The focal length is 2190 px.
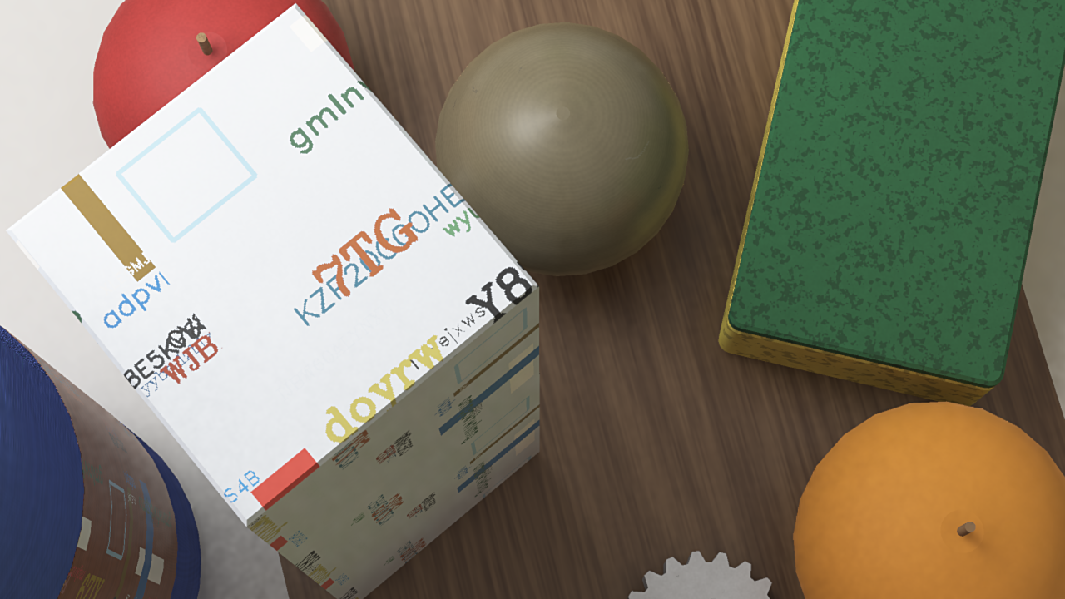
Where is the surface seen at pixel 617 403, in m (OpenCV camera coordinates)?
(0.023, 0.028, 0.598)

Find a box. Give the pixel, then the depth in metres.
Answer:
[304,307], 0.386 metres

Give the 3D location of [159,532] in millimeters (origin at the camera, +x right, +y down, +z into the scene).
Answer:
(-89, 56, 524)

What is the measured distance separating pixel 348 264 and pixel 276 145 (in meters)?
0.026

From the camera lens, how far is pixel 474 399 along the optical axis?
1.446 feet

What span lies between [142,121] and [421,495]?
128mm

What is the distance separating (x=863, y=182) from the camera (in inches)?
22.48

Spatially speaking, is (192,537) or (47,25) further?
(47,25)

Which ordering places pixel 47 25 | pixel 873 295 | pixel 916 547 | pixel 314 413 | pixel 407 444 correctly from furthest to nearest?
pixel 47 25 → pixel 873 295 → pixel 916 547 → pixel 407 444 → pixel 314 413

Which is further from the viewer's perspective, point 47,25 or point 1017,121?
point 47,25

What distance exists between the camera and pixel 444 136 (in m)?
0.565

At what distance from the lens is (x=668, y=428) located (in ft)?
1.956

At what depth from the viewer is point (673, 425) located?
1.956 feet

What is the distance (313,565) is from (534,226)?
0.397 feet

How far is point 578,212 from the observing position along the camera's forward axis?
550mm

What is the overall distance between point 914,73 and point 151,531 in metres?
0.231

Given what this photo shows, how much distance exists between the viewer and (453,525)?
23.26 inches

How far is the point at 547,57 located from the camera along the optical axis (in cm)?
55.2
